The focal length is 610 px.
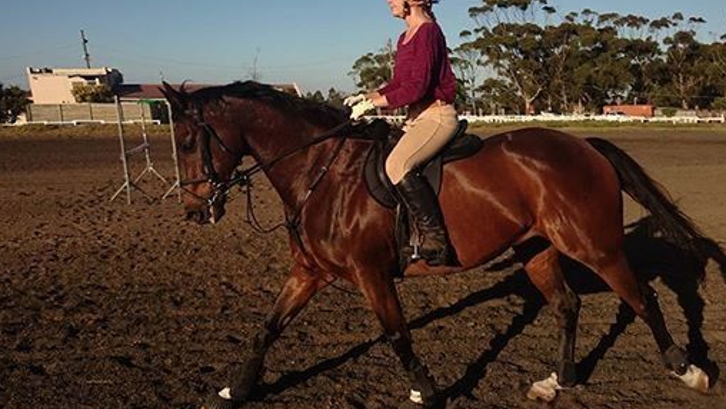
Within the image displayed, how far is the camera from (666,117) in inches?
2346

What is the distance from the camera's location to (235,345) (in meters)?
5.70

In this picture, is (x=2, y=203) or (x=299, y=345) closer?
(x=299, y=345)

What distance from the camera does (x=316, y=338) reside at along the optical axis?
586 cm

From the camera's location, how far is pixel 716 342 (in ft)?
18.8

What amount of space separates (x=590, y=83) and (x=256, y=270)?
77.3 metres

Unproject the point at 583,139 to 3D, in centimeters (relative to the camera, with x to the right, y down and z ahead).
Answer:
(189, -56, 524)

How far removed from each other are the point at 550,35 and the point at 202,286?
80162 millimetres

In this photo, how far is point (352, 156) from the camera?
4.52 metres

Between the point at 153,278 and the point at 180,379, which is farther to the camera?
the point at 153,278

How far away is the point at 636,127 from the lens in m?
47.4

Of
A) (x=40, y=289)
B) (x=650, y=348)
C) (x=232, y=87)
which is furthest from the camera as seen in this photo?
(x=40, y=289)

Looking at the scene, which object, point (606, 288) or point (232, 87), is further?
point (606, 288)

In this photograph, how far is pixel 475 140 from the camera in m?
4.63

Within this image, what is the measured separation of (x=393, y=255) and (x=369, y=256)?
0.72 feet

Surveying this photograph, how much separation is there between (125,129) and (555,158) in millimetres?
42861

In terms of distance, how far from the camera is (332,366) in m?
5.23

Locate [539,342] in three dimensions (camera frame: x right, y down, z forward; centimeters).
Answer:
(167, 131, 581)

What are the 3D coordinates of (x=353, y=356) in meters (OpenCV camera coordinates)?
(-0.08, 1.36, 5.45)

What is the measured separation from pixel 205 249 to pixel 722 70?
7752cm

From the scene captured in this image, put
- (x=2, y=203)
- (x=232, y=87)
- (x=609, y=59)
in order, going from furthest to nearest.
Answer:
(x=609, y=59)
(x=2, y=203)
(x=232, y=87)

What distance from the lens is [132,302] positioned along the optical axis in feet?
22.6

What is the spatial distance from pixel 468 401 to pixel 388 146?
2.01 m
